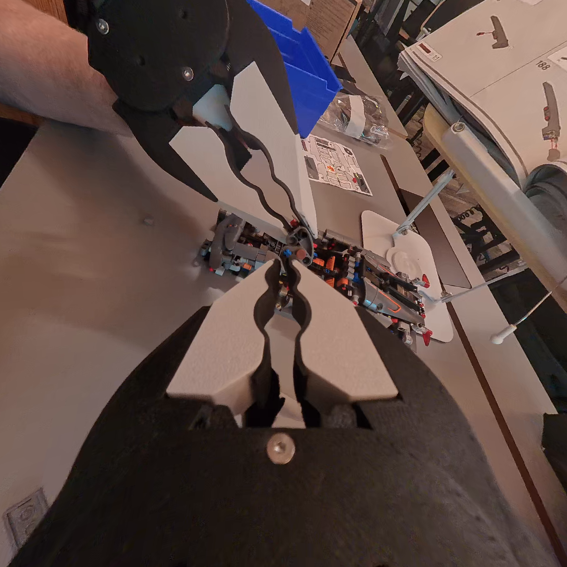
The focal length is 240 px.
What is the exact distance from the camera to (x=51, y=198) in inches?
8.94

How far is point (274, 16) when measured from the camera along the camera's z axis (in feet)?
1.489

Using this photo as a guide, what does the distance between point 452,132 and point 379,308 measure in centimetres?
22.1

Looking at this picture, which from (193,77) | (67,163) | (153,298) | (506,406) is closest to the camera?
(193,77)

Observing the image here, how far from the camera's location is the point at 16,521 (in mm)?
136

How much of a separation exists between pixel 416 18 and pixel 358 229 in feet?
14.500

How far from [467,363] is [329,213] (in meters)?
0.317

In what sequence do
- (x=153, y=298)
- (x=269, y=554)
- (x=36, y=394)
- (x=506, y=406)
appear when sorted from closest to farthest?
1. (x=269, y=554)
2. (x=36, y=394)
3. (x=153, y=298)
4. (x=506, y=406)

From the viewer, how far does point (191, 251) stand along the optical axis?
10.35 inches

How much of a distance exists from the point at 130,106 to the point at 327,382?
17.0 centimetres

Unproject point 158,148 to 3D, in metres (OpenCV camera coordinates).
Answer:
(-0.073, -0.078, 0.139)

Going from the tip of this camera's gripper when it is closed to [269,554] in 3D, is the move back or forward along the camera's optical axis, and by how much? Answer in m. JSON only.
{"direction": "back", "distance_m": 0.115}

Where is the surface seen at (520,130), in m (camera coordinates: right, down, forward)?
(0.238, -0.154, 0.239)

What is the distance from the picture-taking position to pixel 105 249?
226 millimetres

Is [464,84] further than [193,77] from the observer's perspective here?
Yes

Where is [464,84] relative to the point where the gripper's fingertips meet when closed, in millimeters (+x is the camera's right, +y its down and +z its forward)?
(206, -213, 120)

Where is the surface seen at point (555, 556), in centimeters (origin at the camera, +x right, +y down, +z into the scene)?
(30.8, 30.9, 26.9)

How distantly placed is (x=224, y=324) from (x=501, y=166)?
13.11 inches

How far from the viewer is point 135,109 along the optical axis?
5.19 inches

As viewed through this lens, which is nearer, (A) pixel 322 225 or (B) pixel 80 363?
(B) pixel 80 363

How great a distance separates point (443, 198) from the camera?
261.1 centimetres

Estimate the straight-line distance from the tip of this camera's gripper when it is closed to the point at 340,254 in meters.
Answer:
0.176

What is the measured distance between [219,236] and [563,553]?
0.533m

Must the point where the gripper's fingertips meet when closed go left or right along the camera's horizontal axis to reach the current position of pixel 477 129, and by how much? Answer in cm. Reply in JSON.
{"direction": "right", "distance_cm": 22.1}

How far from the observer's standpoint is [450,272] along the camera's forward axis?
0.473 meters

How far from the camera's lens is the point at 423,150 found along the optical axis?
252.9 centimetres

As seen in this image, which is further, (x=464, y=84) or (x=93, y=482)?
(x=464, y=84)
